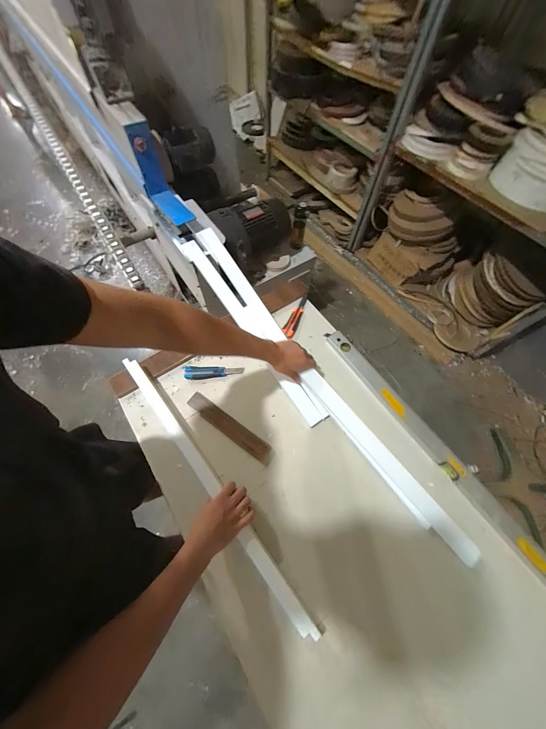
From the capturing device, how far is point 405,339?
1.771 metres

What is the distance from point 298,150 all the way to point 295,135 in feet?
0.375

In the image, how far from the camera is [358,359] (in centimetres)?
78.9

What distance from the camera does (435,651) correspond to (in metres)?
0.525

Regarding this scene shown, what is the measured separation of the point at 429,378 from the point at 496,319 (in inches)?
21.83

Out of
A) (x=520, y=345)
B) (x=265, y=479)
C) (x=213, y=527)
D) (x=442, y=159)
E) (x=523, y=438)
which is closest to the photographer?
(x=213, y=527)

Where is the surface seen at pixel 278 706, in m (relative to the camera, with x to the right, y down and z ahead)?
(0.011, 0.621, 0.450)

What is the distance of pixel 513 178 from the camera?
3.852 feet

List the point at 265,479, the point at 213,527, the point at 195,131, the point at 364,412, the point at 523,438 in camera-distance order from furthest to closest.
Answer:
1. the point at 523,438
2. the point at 195,131
3. the point at 364,412
4. the point at 265,479
5. the point at 213,527

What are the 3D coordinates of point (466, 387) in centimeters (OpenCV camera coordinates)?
(127.7, 15.1, 163.0)

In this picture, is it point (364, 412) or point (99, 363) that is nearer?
point (364, 412)

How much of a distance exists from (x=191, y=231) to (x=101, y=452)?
0.782 metres

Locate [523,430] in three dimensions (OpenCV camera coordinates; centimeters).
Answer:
(149.6, 39.2, 147.7)

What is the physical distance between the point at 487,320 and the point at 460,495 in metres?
1.519

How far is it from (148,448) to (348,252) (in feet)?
6.800

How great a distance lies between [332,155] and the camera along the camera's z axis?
1826 millimetres

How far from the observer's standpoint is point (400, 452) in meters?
0.695

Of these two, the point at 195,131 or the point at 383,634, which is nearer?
the point at 383,634

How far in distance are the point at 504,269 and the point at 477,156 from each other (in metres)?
0.649

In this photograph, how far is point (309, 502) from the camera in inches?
24.97

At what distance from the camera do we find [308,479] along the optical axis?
25.88 inches

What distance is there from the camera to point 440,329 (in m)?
1.738

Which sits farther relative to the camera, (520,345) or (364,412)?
(520,345)
